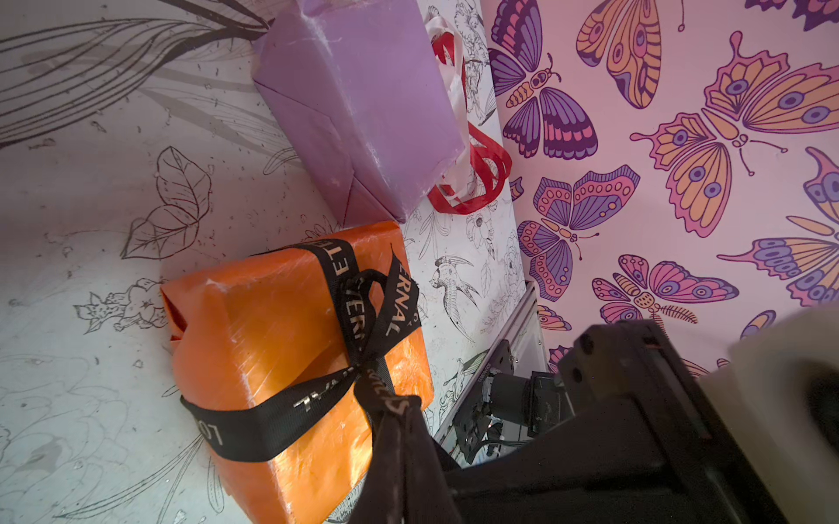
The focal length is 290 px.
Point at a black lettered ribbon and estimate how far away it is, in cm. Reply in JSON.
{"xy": [364, 318], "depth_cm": 17.3}
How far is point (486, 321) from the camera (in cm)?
49.3
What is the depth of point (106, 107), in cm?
15.7
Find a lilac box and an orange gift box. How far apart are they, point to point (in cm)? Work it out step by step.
Lilac box: at (364, 105), depth ≈ 19.6 cm
Orange gift box: at (272, 341), depth ≈ 13.8 cm
Gap across the image ≈ 13.6 cm
Depth gap = 19.6 - 13.8 = 5.8 cm
Distance = √(gap across the image² + depth gap²) = √(13.6² + 5.8²) = 14.8 cm
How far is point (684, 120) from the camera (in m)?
0.461
